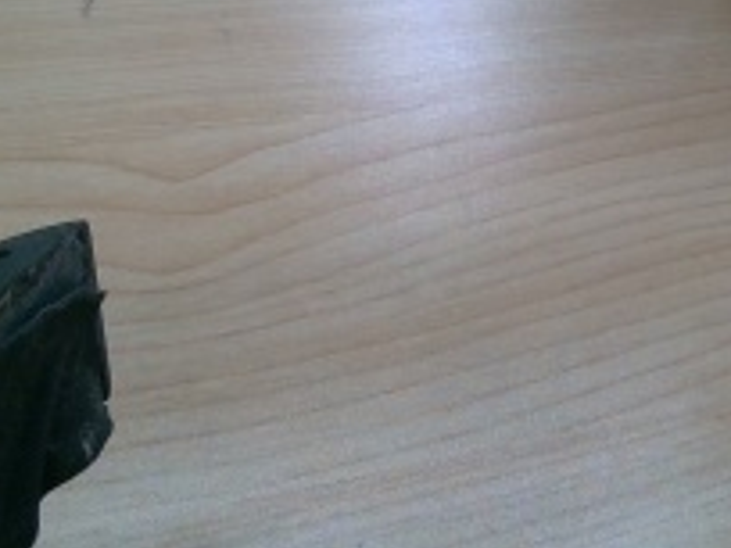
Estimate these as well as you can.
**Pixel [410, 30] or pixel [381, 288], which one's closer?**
Pixel [381, 288].

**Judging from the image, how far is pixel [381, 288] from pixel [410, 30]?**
Approximately 3 in.

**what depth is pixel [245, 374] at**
Approximately 5 in.

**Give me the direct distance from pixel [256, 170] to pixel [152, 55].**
Approximately 2 in.

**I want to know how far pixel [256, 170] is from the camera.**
Approximately 6 in.

